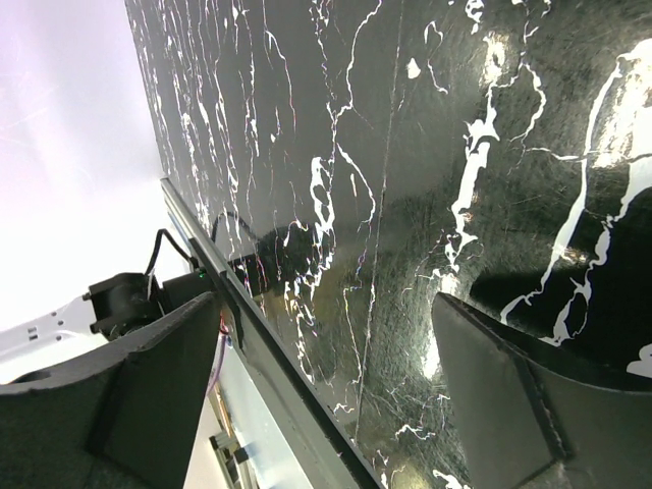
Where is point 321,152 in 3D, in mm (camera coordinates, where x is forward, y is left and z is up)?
(211, 5, 51)

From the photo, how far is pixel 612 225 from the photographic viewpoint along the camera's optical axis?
3.87 inches

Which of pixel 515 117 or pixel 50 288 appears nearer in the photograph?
pixel 515 117

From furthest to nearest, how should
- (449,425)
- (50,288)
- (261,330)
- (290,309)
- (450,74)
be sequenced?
1. (50,288)
2. (261,330)
3. (290,309)
4. (449,425)
5. (450,74)

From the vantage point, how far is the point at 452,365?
0.126 metres

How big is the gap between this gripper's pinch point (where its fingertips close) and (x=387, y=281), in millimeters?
52

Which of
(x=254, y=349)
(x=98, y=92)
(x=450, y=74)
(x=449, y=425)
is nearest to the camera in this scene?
(x=450, y=74)

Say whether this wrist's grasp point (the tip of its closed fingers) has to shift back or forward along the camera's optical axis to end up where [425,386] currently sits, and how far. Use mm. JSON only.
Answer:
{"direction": "forward", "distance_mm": 41}

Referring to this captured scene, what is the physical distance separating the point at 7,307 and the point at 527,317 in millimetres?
877

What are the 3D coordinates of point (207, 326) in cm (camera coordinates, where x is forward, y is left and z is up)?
(13.2, 4.1, -2.6)

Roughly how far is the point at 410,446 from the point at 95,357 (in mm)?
186

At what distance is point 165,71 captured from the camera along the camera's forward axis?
47.0 centimetres

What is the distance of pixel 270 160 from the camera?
10.79 inches

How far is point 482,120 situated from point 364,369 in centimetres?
16.7

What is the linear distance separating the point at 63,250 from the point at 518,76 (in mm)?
821

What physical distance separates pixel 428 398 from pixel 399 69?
5.79 inches

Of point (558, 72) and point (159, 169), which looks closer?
point (558, 72)

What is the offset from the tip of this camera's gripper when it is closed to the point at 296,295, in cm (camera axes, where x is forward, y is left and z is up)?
(15.6, 2.4, -1.7)

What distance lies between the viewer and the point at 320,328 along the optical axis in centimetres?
28.4

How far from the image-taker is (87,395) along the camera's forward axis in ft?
0.221

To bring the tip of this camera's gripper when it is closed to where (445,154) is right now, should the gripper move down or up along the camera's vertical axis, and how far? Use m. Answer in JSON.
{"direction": "up", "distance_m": 0.052}

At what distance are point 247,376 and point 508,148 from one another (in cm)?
52.2

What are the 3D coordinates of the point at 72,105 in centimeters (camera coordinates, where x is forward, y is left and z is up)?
(61.9, 40.4, 22.5)

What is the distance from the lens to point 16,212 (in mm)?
653

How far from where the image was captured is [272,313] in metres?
0.376

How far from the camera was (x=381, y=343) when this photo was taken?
21.4 centimetres

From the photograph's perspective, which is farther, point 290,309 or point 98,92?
point 98,92
